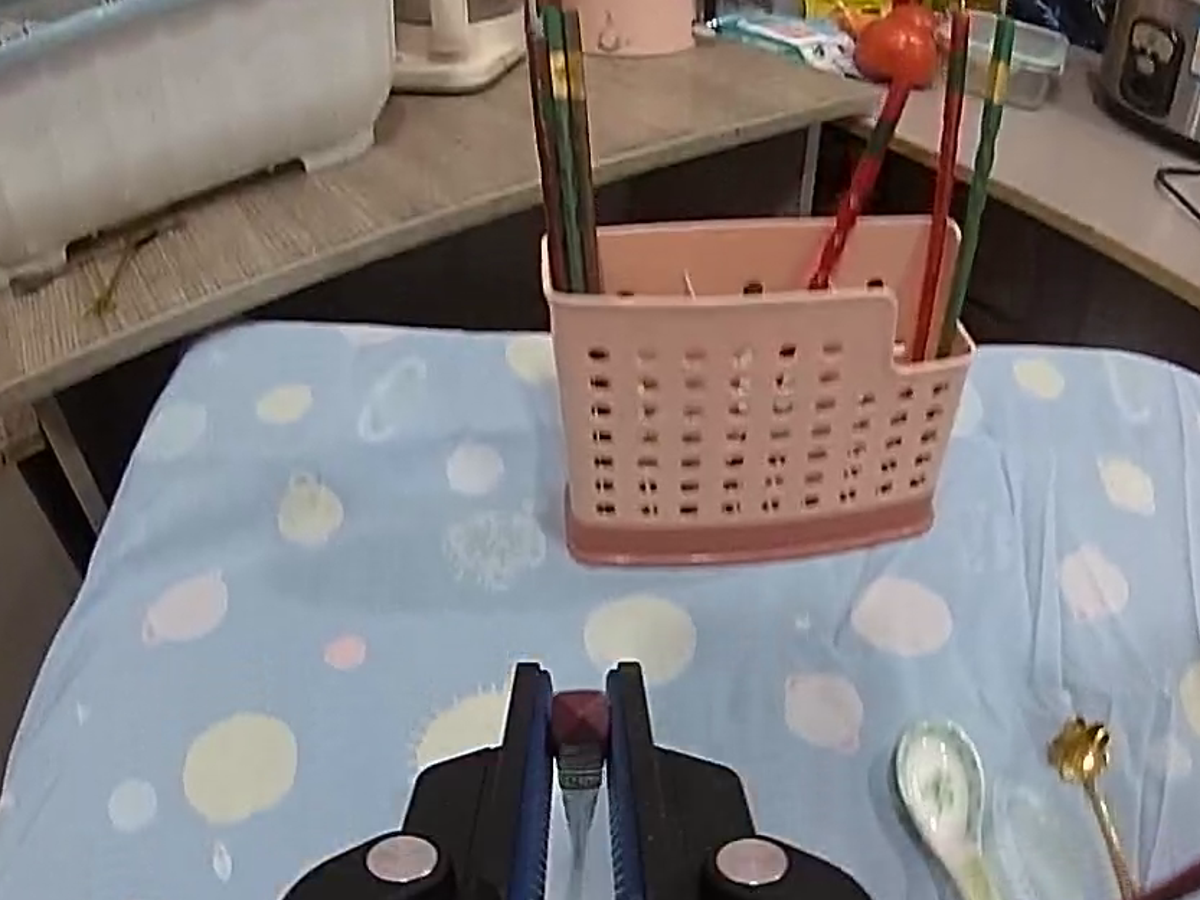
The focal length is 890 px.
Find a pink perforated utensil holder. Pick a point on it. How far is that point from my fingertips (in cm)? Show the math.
Where the fingertips would meet: at (576, 688), depth ≈ 13.1 cm
Pink perforated utensil holder: at (739, 415), depth ≈ 36.8 cm
Ahead = object depth − fingertip depth = 36.8 − 13.1 = 23.7 cm
Right of the fingertips ≈ 6.8 cm
Down from the fingertips ≈ -5.2 cm
Total distance = √(ahead² + right² + down²) = √(23.7² + 6.8² + (-5.2)²) = 25.2 cm
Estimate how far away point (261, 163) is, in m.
0.620
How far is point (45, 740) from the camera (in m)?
0.343
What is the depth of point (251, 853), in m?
0.310
